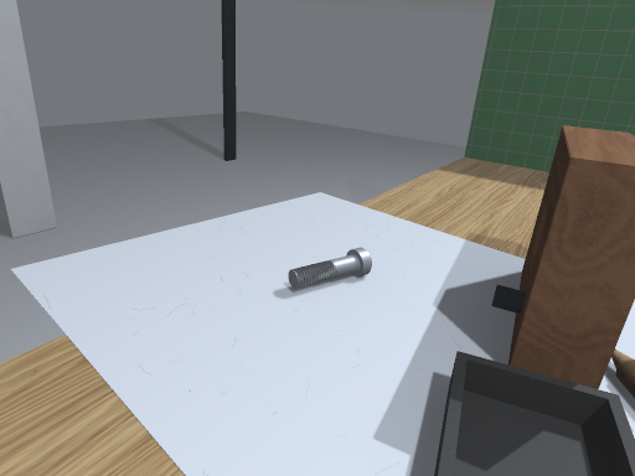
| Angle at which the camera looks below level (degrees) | 23° |
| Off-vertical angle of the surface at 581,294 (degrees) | 0° |
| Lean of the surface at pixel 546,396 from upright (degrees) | 0° |
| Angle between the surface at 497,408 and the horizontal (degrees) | 1° |
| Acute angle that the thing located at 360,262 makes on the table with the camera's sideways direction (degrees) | 34° |
